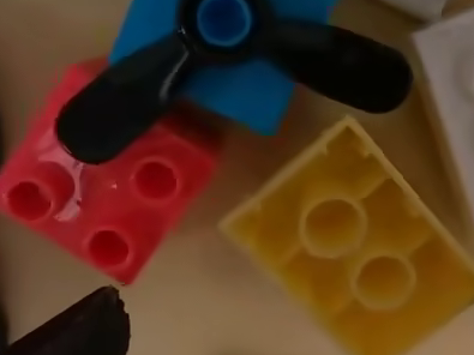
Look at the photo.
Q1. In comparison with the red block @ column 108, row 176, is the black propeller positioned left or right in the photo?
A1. right

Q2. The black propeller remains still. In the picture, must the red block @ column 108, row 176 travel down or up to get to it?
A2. up

